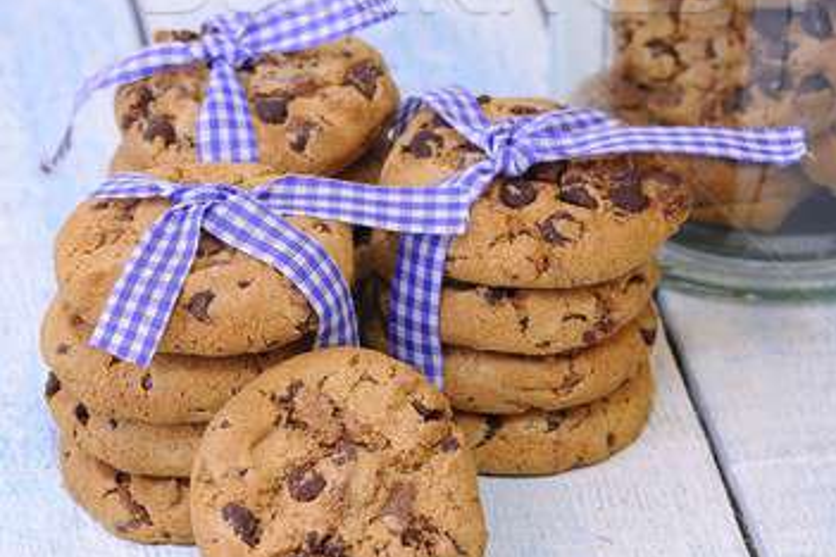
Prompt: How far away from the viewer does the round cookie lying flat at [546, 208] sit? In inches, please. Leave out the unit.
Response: 30

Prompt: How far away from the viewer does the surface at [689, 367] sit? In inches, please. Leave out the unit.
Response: 33

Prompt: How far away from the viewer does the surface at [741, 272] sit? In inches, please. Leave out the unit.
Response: 34

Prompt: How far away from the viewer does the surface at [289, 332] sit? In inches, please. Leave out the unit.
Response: 30

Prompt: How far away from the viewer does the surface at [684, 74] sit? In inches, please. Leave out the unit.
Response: 33

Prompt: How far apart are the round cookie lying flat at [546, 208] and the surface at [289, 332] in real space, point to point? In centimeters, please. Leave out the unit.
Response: 7

